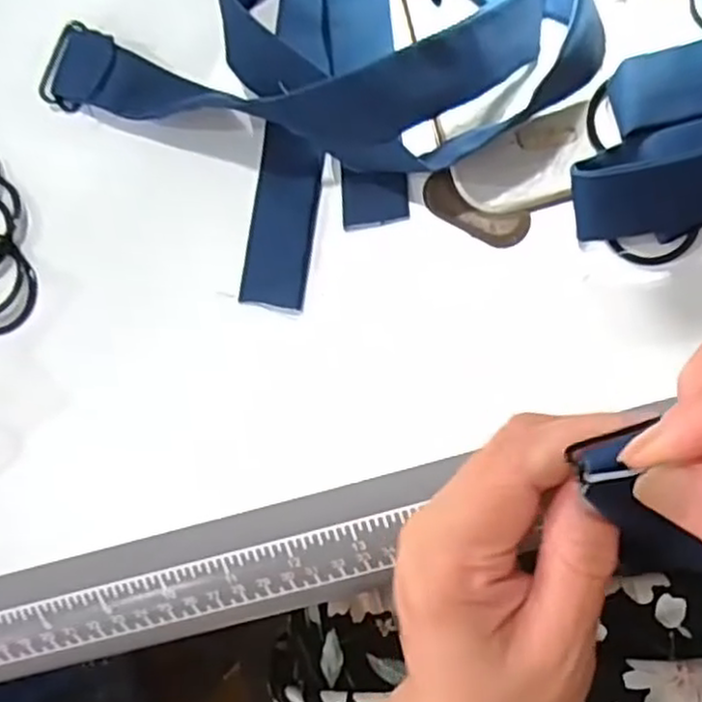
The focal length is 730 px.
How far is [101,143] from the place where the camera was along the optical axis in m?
0.317

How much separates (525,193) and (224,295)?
0.386 feet

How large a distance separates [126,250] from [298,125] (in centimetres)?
8.1

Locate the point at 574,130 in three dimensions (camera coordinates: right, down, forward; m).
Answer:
(0.082, -0.078, 0.265)

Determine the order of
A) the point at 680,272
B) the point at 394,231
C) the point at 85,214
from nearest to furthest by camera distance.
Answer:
1. the point at 680,272
2. the point at 394,231
3. the point at 85,214

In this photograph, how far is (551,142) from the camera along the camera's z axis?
0.268m

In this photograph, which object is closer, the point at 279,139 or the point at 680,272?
the point at 680,272

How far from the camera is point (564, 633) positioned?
0.179m

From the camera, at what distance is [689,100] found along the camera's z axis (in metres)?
0.243

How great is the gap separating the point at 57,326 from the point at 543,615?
22.0 centimetres

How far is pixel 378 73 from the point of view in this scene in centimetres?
25.3

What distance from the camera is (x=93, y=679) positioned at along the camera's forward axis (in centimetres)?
58.9

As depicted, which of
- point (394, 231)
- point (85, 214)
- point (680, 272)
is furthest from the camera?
point (85, 214)

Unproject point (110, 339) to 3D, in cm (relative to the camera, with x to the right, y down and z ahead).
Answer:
(-8.7, -0.2, 30.2)

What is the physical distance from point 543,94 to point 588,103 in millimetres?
20

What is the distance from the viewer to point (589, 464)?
17.0cm

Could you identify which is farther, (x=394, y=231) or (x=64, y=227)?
(x=64, y=227)

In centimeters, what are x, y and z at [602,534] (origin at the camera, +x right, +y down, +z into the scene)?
(6.6, 4.8, 17.8)

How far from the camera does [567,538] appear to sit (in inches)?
7.01

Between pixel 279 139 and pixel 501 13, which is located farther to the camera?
pixel 279 139

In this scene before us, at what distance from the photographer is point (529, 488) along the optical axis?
17.9 centimetres

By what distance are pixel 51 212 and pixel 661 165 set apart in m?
0.231

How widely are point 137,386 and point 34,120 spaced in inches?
4.48
